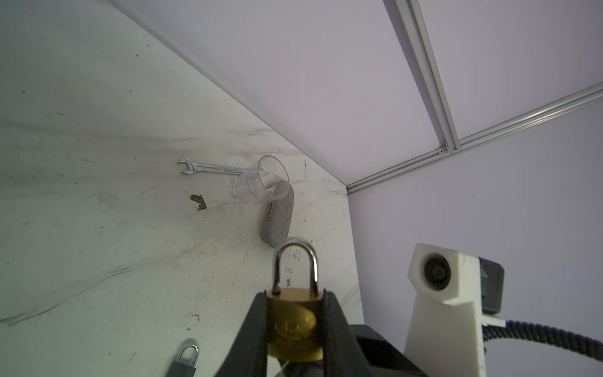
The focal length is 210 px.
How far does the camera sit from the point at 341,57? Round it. Depth: 47 cm.
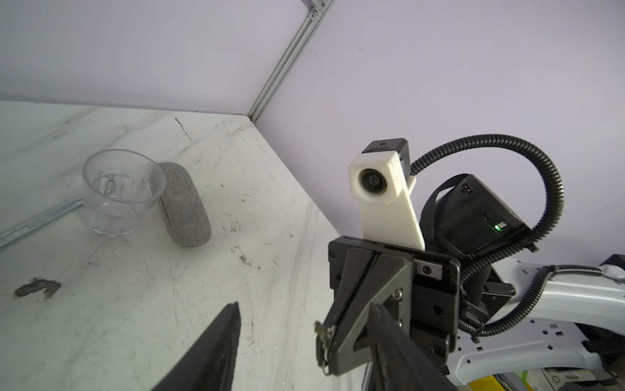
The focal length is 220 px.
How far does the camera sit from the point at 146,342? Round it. Depth: 27 cm.
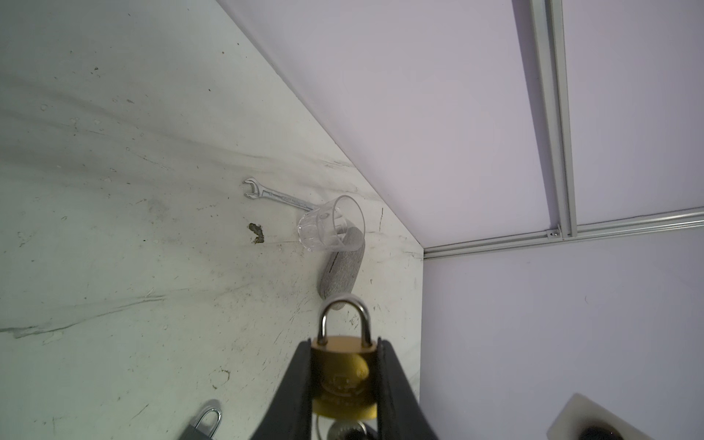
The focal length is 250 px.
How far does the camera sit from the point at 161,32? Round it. Depth: 31 cm.
